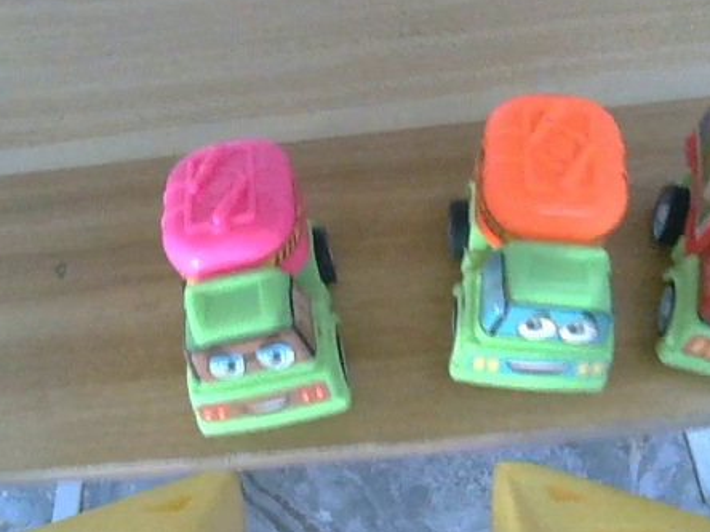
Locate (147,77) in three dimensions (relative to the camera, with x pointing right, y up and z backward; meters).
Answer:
(-0.059, 0.054, -0.177)

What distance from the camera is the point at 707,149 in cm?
11.7

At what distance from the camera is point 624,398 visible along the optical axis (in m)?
0.120

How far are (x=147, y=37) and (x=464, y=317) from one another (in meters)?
0.133

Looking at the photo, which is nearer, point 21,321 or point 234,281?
point 234,281

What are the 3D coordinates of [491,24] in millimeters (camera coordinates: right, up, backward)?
(38, 67, -172)

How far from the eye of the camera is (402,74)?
6.58 inches

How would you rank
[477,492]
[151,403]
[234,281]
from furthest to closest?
[477,492] → [151,403] → [234,281]

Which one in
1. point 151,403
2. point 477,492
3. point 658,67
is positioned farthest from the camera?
point 477,492

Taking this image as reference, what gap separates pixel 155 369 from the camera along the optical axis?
0.134 m

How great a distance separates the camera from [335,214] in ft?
0.485

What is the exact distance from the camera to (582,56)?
16.3cm

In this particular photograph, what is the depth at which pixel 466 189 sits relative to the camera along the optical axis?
147 mm

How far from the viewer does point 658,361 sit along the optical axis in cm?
12.3

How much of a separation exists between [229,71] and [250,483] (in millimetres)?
185

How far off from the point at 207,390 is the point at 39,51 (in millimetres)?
134

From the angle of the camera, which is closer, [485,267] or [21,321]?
[485,267]

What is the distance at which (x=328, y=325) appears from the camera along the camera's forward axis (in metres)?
0.117

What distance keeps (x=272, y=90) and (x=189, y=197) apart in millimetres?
67

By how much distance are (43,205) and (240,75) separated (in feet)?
0.204

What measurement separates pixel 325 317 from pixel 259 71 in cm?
8.7

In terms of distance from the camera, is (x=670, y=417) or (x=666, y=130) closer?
(x=670, y=417)

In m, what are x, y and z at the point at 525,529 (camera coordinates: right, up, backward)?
(0.021, -0.032, -0.076)
